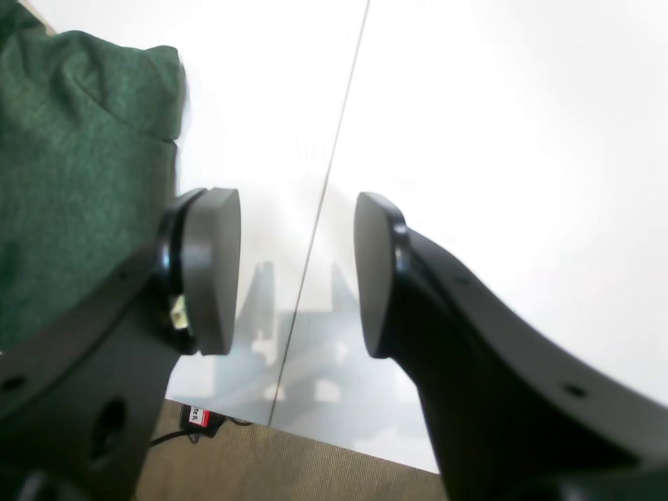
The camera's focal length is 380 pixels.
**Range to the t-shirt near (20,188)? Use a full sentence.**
By my estimate, the t-shirt near (20,188) is 0.180m from the camera.

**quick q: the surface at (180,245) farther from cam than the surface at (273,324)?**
nope

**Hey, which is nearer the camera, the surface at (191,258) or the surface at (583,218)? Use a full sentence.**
Of the surface at (191,258) and the surface at (583,218), the camera is closer to the surface at (191,258).

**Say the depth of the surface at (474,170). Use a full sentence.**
The surface at (474,170) has a depth from the camera of 0.241m.

